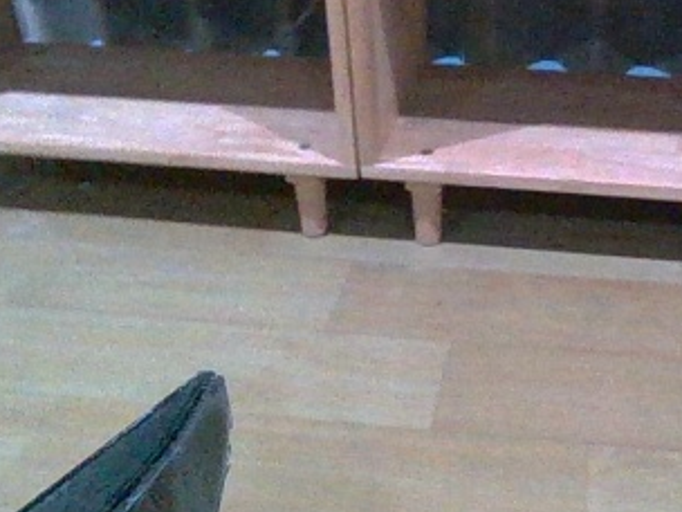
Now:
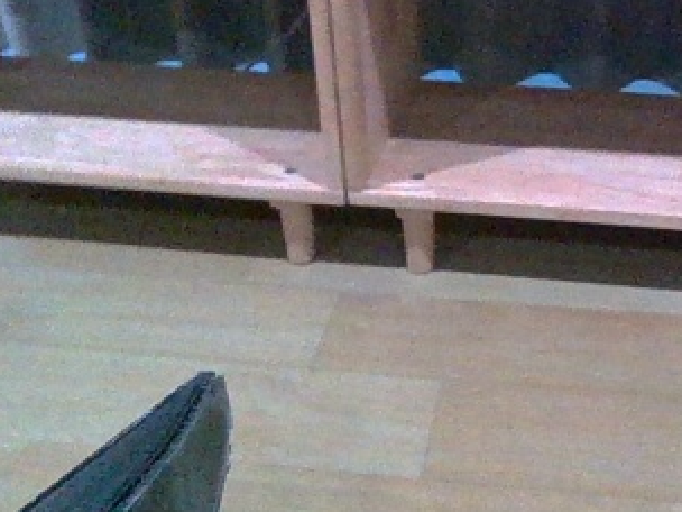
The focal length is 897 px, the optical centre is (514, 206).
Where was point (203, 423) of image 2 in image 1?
on the gripper
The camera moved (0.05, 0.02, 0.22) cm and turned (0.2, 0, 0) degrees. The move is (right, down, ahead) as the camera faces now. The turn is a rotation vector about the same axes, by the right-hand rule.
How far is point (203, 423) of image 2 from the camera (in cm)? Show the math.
Match in image 1: it moves with the camera, so can't triangulate
Depth by eye ≈ 9.3 cm
